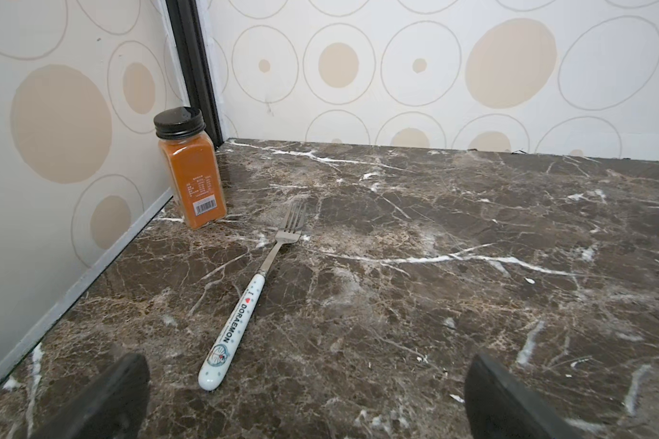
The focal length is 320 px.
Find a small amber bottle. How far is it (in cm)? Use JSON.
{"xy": [187, 146], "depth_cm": 28.9}
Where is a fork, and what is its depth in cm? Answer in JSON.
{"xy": [216, 365], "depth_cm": 20.3}
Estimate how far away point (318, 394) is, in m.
0.20
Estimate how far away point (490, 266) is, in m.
0.27
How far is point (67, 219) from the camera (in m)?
0.32
